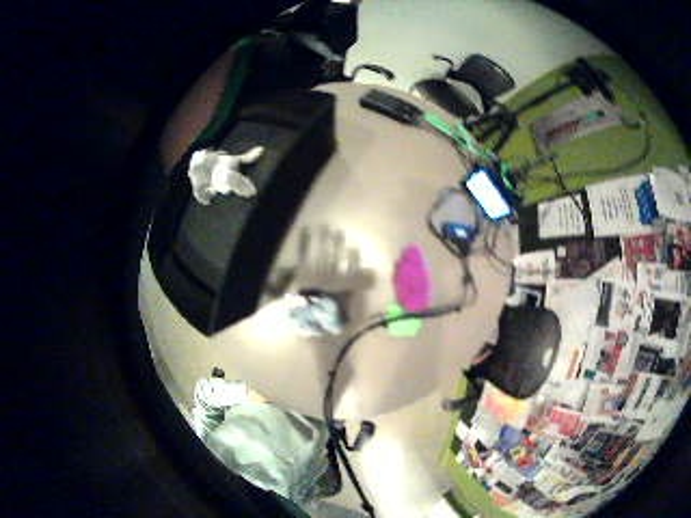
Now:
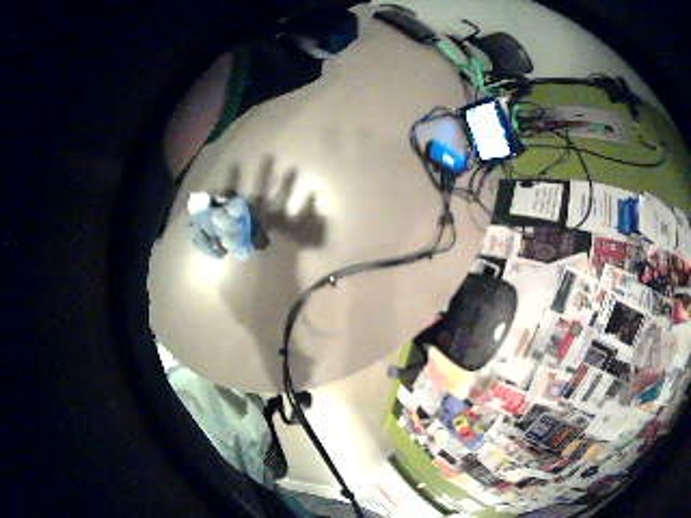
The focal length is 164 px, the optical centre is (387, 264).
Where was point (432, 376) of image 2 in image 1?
[489, 410]
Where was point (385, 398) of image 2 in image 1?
[443, 434]
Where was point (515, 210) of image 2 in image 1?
[543, 233]
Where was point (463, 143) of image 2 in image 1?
[471, 209]
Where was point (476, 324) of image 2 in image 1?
[523, 354]
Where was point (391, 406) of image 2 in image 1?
[450, 443]
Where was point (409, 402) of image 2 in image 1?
[467, 437]
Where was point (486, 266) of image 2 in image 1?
[529, 294]
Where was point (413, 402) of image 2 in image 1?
[471, 437]
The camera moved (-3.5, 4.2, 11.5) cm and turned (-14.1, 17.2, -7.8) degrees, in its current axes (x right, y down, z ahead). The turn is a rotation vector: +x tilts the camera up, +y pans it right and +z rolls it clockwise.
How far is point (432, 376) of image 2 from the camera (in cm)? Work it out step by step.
Match in image 1: (489, 410)
Lens distortion: too large to triangulate
Estimated depth ≈ 112.4 cm
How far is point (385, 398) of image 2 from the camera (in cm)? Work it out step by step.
Match in image 1: (443, 434)
Lens distortion: too large to triangulate
Estimated depth ≈ 150.3 cm
